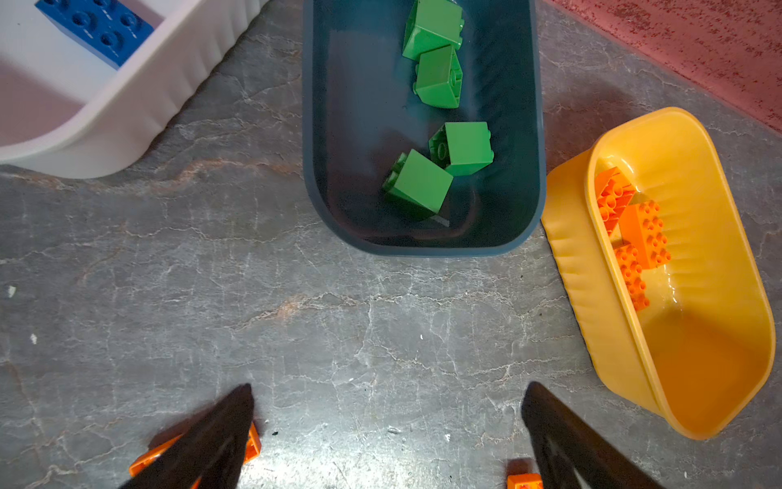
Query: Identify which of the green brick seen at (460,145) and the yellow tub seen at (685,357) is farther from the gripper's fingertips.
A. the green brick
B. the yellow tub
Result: B.
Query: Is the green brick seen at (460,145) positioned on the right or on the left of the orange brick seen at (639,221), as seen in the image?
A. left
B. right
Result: A.
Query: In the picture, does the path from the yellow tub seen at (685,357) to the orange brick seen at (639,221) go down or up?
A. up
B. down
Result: A.
